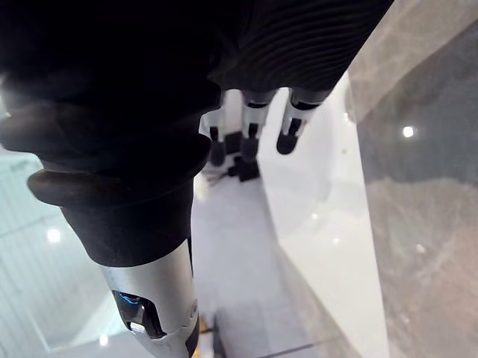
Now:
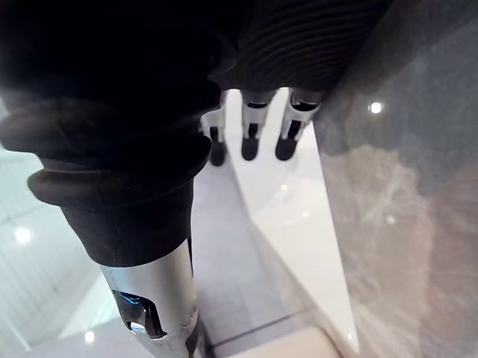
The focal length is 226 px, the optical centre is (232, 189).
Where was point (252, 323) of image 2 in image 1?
[271, 347]
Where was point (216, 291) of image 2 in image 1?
[237, 311]
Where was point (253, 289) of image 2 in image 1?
[274, 313]
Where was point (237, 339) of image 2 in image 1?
out of view
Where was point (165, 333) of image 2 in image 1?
on the gripper
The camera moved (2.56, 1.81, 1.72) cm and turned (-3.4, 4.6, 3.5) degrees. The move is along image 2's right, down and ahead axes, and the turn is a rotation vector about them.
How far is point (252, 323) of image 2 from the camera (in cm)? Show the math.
Match in image 1: (271, 347)
Lens distortion: small
With the camera's turn undone = (271, 347) rotated by (3.4, -4.6, -3.5) degrees = (260, 324)
Disparity in x = 260 − 252 = 8 px, too small to triangulate
Depth by eye ≈ 67.3 cm
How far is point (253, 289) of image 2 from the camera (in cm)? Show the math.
Match in image 1: (274, 313)
Lens distortion: small
With the camera's turn undone = (274, 313) rotated by (3.4, -4.6, -3.5) degrees = (261, 293)
Disparity in x = 261 − 253 = 8 px, too small to triangulate
Depth by eye ≈ 64.5 cm
